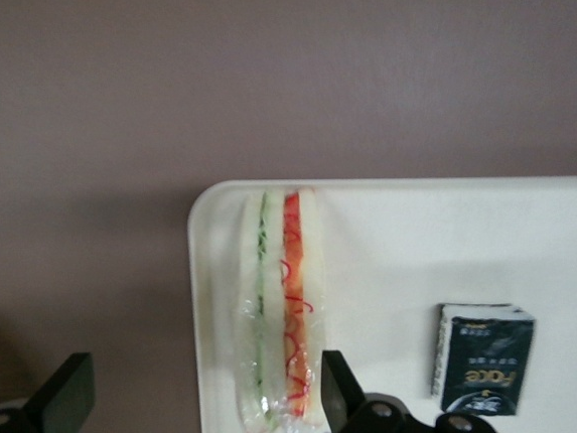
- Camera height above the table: 27.9 centimetres
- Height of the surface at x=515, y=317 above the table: 2.6 centimetres
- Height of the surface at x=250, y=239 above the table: 3.0 centimetres
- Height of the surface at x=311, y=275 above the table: 4.4 centimetres
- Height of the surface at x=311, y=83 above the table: 0.0 centimetres
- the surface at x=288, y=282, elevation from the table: 5.0 centimetres
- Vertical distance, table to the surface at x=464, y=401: 3.3 centimetres
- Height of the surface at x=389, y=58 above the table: 0.0 centimetres
